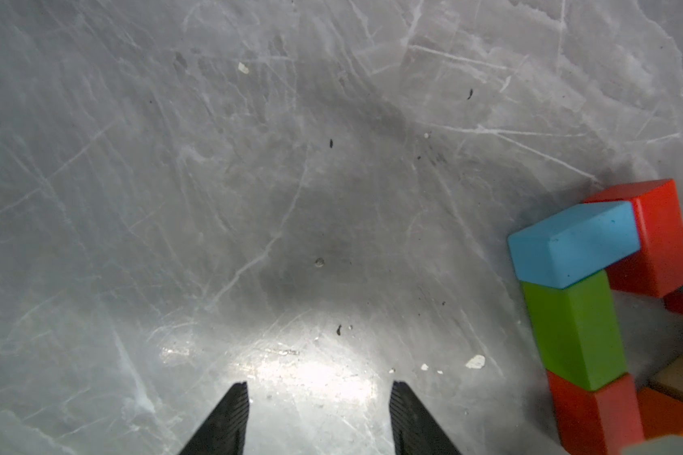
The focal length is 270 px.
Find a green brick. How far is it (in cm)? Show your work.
Position in the image: (573, 314)
Endpoints: (566, 288), (588, 390)
Apparent span = √((588 - 566)² + (390 - 288)²) = 104 px
Physical span ≈ 6.1 cm
Depth = focal length · physical span / apparent span = 270 · 6.1 / 104 = 15.8 cm
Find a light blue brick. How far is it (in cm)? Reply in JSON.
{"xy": [584, 238], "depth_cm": 14.9}
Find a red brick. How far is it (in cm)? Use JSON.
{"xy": [597, 417], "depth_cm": 16.0}
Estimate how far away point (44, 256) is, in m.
0.132
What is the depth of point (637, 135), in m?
0.185
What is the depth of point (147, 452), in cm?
14.5
